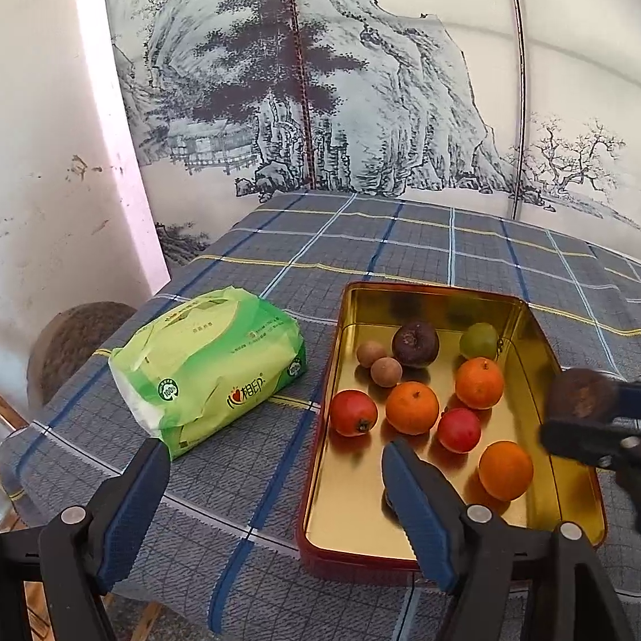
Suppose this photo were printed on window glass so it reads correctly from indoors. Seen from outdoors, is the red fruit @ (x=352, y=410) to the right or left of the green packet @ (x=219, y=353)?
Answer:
Left
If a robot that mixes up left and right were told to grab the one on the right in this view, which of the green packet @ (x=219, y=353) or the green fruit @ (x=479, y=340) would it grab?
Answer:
The green packet
